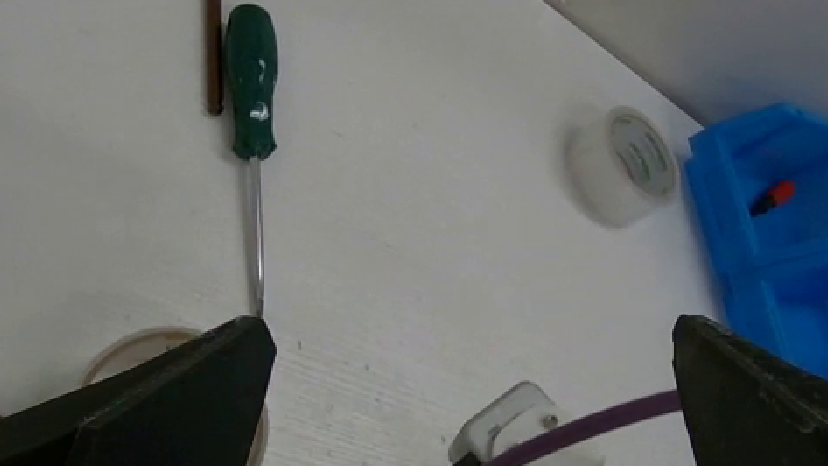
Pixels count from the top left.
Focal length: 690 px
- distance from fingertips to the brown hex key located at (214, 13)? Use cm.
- Approximately 36.0 centimetres
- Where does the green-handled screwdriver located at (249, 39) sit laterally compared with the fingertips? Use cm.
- 13.8 centimetres to the left
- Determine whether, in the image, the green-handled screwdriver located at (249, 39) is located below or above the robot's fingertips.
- Above
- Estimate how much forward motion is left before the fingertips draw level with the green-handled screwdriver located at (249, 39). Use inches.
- Approximately 10.8 inches
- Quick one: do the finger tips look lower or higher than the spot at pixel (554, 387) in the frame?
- Higher
